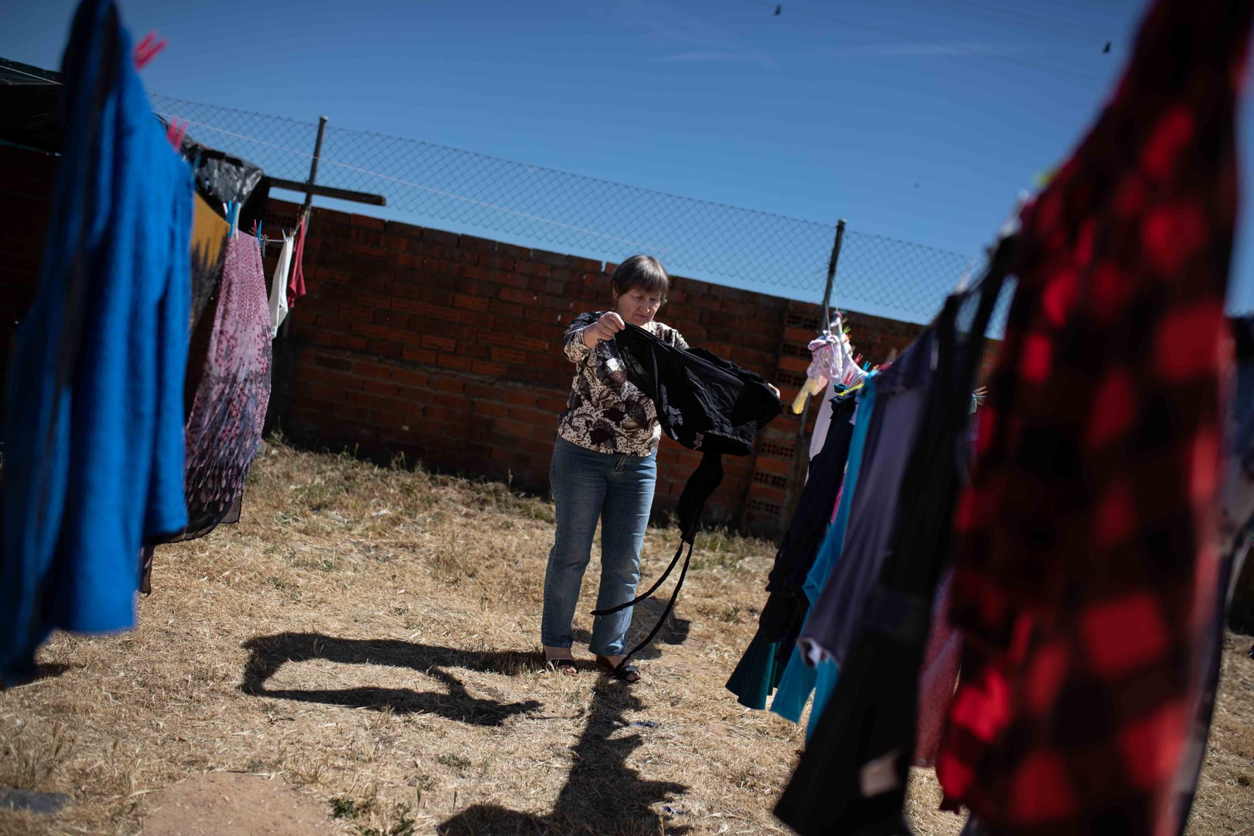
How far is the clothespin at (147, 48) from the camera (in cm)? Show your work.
Edges: (135, 67), (164, 38)
Real span: about 8.7 cm
Span in pixels = sqrt((164 - 135)^2 + (67 - 38)^2) = 41 px
Focal length: about 830 px
Distance from the camera = focal length * real span / span in pixels = 830 * 8.7 / 41 = 176.1 cm
